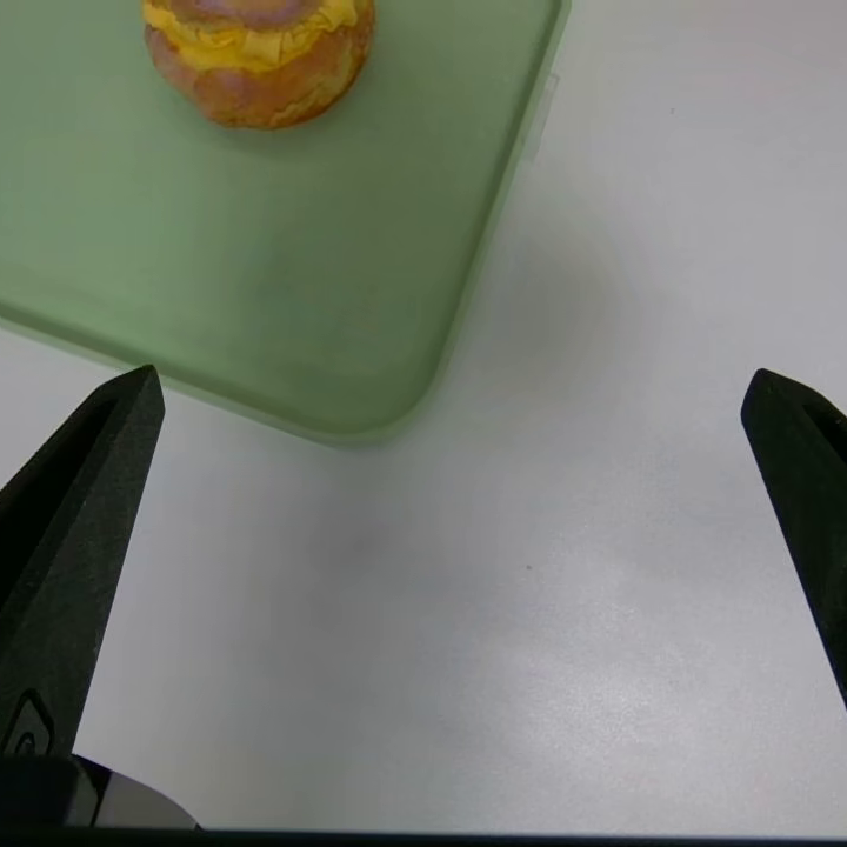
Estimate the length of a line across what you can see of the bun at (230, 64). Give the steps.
True size ≈ 6.6 cm
Endpoints: (154, 64), (362, 64)
Apparent size = 362 − 154 = 208 px
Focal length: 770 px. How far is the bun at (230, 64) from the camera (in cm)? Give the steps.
Distance from the camera = focal length × true size / apparent size = 770 × 6.6 / 208 = 24.4 cm
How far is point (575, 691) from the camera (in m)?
0.256
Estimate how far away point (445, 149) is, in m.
0.259
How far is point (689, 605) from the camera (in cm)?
25.1
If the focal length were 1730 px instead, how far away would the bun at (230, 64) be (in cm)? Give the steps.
Distance from the camera = focal length × true size / apparent size = 1730 × 6.6 / 208 = 54.9 cm
